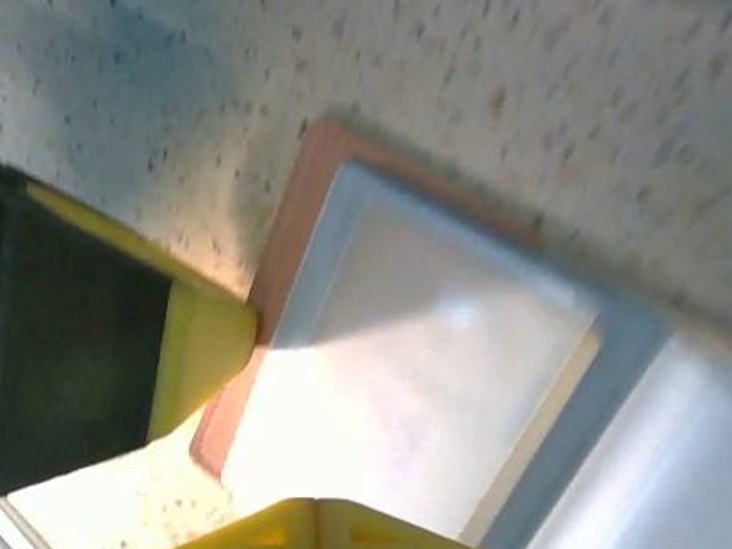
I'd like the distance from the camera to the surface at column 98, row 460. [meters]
0.135 m.

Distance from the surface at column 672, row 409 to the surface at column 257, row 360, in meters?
0.098 m.

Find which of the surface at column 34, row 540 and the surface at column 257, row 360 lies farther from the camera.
The surface at column 34, row 540.

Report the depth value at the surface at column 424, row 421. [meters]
0.157 m.

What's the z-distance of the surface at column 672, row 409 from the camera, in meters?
0.128 m.

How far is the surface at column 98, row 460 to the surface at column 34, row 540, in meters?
0.157 m.

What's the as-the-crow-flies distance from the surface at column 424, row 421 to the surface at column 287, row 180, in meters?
0.066 m.

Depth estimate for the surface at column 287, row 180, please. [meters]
0.170 m.

